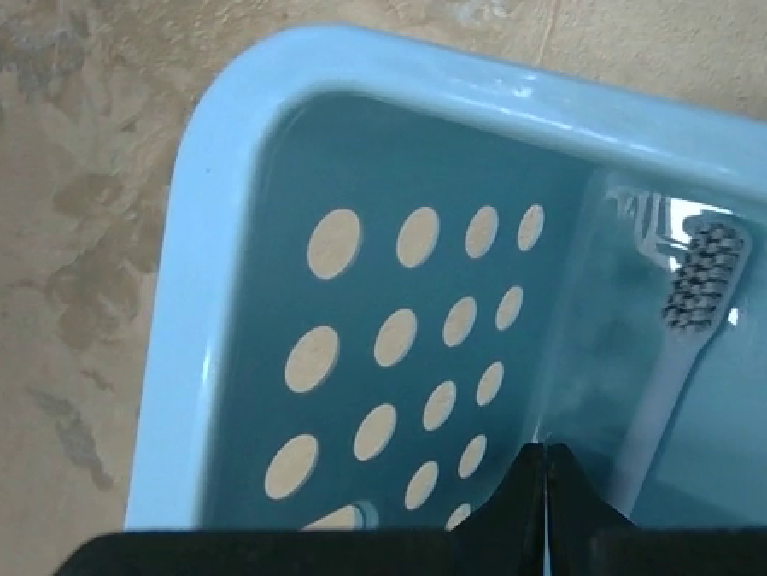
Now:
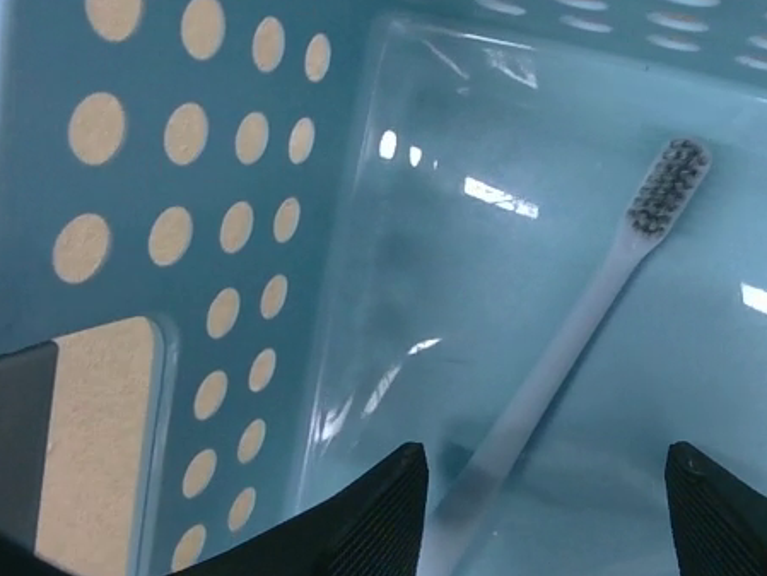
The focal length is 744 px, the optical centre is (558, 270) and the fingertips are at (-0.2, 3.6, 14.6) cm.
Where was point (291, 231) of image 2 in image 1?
[495, 389]
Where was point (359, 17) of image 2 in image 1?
[575, 177]
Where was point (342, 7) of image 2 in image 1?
[556, 176]
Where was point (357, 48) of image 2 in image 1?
[573, 204]
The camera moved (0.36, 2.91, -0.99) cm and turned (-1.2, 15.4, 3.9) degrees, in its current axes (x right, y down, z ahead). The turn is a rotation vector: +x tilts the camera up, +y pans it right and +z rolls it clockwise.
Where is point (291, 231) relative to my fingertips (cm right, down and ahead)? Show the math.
Same point in image 1: (495, 389)
Lens distortion: small
Without the rotation = (495, 389) rotated by (1.2, -15.4, -3.9) degrees = (293, 391)
Shift in y = 391 − 231 = 160 px
Pixels from centre = 391 − 270 = 121 px
Depth = (focal length × move down − pixels from centre × move ahead) ÷ shift = (744 × 2.91 − 121 × (-0.99)) ÷ 160 = (2165.04 − (-119.79)) ÷ 160 = 2284.83 ÷ 160 = 14.3 cm
Right of the camera = (x − centre x) × depth ÷ focal length = (291 − 558) × 14.3 ÷ 744 = -5.1 cm
Down from the camera = (y − centre y) × depth ÷ focal length = (231 − 270) × 14.3 ÷ 744 = -0.7 cm
From the fingertips = (right, down, depth) − fingertips = (-5.1, -0.7, 14.3) − (-0.2, 3.6, 14.6) = (-4.9, -4.3, -0.3) cm
Is that point where the fingertips would close? no
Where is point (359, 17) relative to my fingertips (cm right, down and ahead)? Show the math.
Same point in image 1: (575, 177)
Lens distortion: small
Without the rotation = (575, 177) rotated by (1.2, -15.4, -3.9) degrees = (364, 164)
Shift in y = 164 − 17 = 147 px
Pixels from centre = 164 − 270 = -106 px
Depth = (focal length × move down − pixels from centre × move ahead) ÷ shift = (744 × 2.91 − (-106) × (-0.99)) ÷ 147 = (2165.04 − 104.94) ÷ 147 = 2060.1 ÷ 147 = 14.0 cm
Right of the camera = (x − centre x) × depth ÷ focal length = (359 − 558) × 14.0 ÷ 744 = -3.7 cm
Down from the camera = (y − centre y) × depth ÷ focal length = (17 − 270) × 14.0 ÷ 744 = -4.8 cm
From the fingertips = (right, down, depth) − fingertips = (-3.7, -4.8, 14.0) − (-0.2, 3.6, 14.6) = (-3.5, -8.4, -0.6) cm
Is that point where the fingertips would close? no
